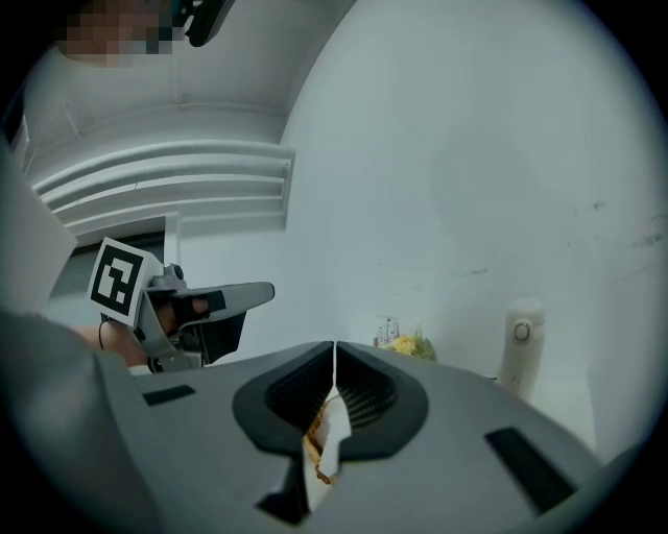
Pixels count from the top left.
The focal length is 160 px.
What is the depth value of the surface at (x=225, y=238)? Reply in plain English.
From the viewpoint of this photo, the surface at (x=225, y=238) is 115.3 centimetres away.
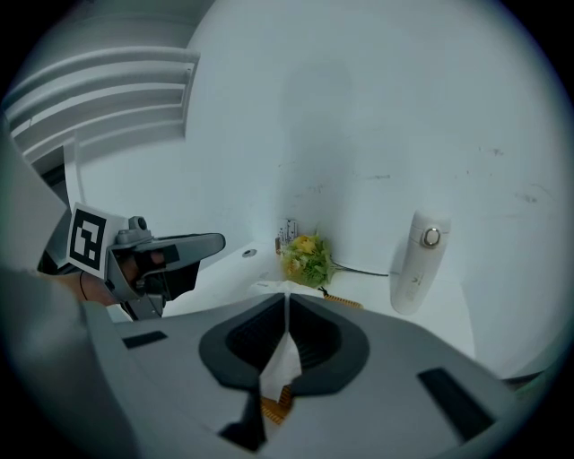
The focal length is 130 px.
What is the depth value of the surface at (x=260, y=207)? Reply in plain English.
From the viewpoint of this photo, the surface at (x=260, y=207) is 54.9 centimetres away.
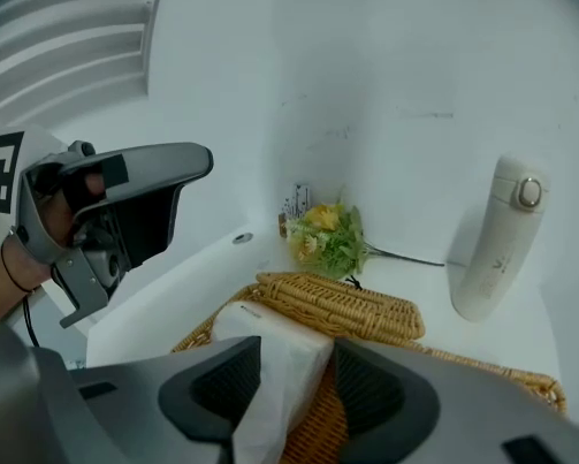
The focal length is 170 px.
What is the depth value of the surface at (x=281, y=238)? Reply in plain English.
From the viewpoint of this photo, the surface at (x=281, y=238) is 46.6 centimetres away.
